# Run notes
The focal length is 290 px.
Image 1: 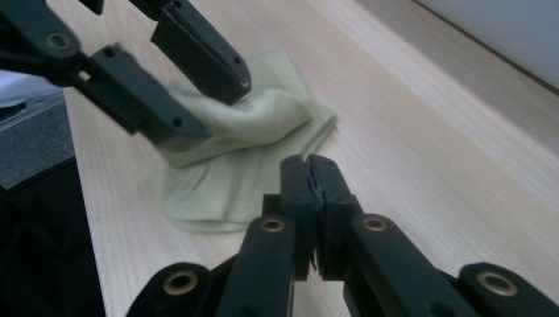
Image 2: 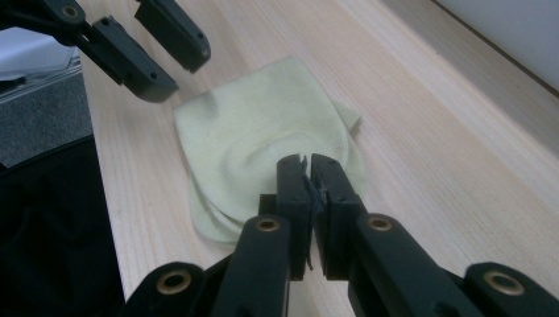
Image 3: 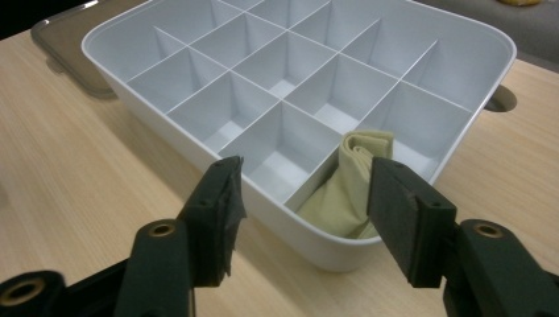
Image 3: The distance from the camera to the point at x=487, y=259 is 0.057 meters.
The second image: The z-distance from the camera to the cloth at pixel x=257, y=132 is 0.149 meters.
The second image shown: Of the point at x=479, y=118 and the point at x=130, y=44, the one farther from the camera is the point at x=479, y=118.
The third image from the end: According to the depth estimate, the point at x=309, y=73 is 0.183 meters from the camera.
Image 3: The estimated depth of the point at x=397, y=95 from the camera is 0.245 meters.
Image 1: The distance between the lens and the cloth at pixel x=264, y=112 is 0.136 meters.
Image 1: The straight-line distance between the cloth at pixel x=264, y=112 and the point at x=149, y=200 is 0.078 meters.
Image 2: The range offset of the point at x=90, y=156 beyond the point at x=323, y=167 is 0.187 meters.
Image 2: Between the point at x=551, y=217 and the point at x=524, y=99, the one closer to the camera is the point at x=551, y=217.
